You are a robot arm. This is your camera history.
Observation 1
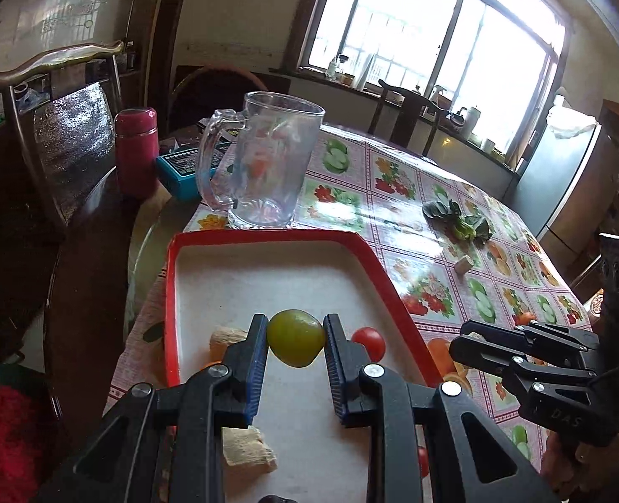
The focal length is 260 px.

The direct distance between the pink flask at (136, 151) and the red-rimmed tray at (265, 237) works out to 22.7 centimeters.
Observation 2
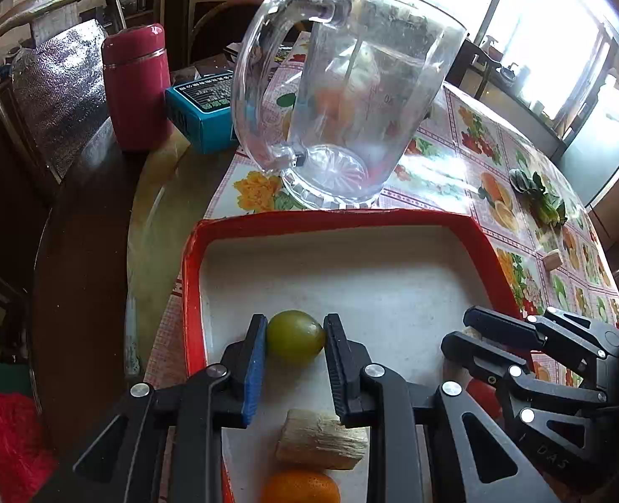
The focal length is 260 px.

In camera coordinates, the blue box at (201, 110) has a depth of 16.5 centimeters.
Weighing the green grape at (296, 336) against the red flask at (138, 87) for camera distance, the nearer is the green grape.
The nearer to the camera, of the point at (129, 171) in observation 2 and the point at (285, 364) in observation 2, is the point at (285, 364) in observation 2.
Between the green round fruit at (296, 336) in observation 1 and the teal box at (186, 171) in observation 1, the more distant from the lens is the teal box.
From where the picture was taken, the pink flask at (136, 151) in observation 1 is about 27.6 centimeters away.
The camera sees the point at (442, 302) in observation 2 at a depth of 16.2 centimeters.
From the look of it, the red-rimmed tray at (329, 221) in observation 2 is 14.9 centimeters from the camera.
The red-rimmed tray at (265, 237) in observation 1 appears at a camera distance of 26.1 centimeters.
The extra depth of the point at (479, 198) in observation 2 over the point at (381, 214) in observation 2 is 9.3 centimeters.
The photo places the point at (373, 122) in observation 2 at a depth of 13.0 centimeters.
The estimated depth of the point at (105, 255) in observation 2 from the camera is 15.5 centimeters.
